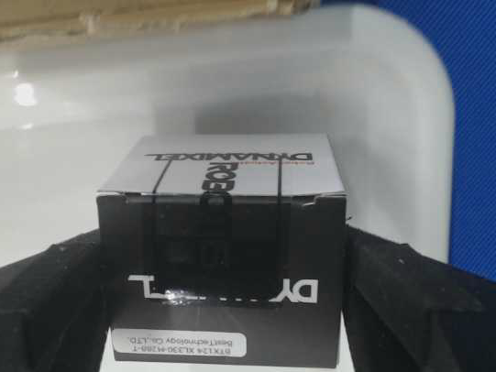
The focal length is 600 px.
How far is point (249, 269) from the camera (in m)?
0.14
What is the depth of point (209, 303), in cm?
14.4
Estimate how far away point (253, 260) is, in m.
0.14
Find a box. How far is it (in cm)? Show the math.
Position in the image: (222, 226)
Opposite edges: (104, 251), (343, 251)
Size in pixels = 343 - 104 = 239 px
True size: about 5.6 cm
Depth = focal length * true size / size in pixels = 600 * 5.6 / 239 = 14.1 cm
